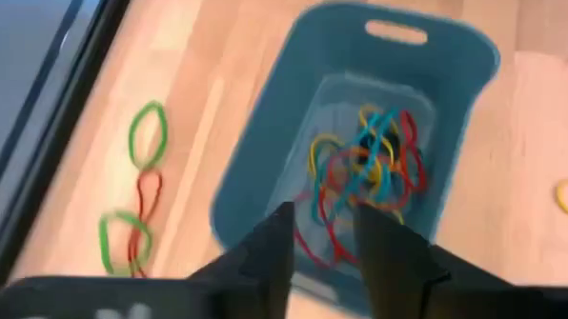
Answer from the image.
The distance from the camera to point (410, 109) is 274 millimetres.
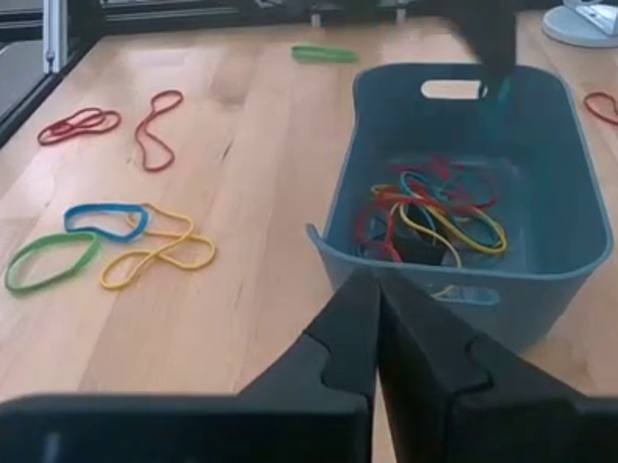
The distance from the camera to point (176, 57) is 618 millimetres.
